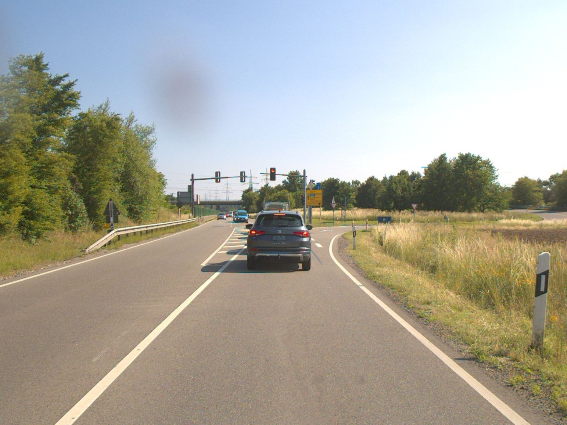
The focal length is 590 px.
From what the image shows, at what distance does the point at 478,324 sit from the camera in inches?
324

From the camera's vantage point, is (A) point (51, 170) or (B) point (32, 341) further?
(A) point (51, 170)

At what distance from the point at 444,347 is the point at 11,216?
61.2 ft

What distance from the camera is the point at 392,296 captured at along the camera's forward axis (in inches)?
456

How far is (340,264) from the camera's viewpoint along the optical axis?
1856 centimetres

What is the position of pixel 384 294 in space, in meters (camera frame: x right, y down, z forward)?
(1.98, 1.53, 11.59)

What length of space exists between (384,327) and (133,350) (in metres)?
3.38

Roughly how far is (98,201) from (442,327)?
28.6 m

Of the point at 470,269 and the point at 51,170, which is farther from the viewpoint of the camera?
the point at 51,170

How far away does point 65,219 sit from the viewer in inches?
1152

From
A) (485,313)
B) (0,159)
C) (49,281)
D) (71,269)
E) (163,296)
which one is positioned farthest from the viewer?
(0,159)

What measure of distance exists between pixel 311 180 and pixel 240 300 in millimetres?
68230

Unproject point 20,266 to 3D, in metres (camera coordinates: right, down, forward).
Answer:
(-7.08, 1.40, 16.04)

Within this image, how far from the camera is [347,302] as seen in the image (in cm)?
1057

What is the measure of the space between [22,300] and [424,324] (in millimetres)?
6876

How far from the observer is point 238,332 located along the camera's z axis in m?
7.62

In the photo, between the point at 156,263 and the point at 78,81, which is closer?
the point at 156,263

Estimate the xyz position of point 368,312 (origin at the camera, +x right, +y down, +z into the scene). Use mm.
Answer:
(1337, 1502, 9330)

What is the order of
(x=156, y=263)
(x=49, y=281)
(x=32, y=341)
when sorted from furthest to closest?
(x=156, y=263) → (x=49, y=281) → (x=32, y=341)

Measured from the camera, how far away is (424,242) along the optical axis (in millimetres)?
21863

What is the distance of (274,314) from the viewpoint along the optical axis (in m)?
9.00

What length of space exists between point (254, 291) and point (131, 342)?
4838 millimetres

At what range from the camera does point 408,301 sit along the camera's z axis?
10788 millimetres
